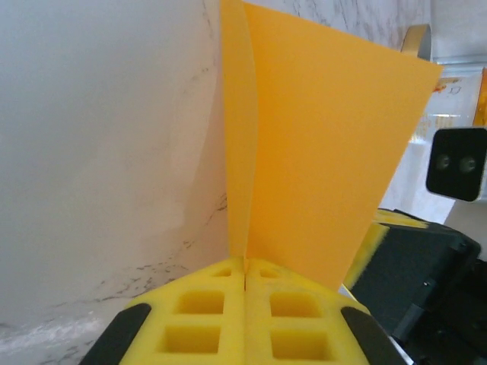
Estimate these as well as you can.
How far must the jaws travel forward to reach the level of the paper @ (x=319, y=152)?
Still 36 millimetres.
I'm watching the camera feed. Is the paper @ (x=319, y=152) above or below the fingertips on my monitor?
The paper @ (x=319, y=152) appears above the fingertips in the image.
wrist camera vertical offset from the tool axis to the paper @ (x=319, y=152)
Roughly 26 millimetres up.
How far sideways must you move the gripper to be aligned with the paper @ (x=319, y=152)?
28 millimetres to the right, approximately.
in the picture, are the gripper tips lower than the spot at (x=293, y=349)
No.
